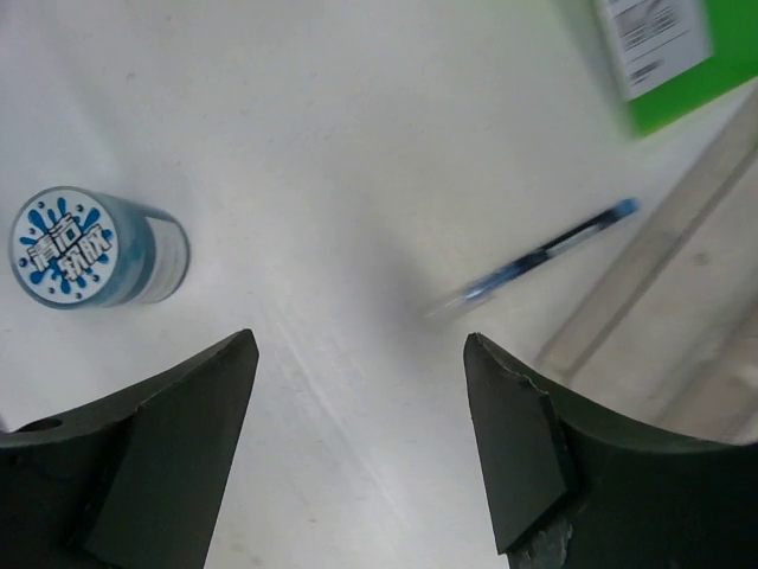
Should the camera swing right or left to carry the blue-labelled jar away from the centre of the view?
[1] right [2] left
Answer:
[1] right
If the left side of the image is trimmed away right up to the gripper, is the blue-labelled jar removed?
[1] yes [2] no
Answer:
[1] yes
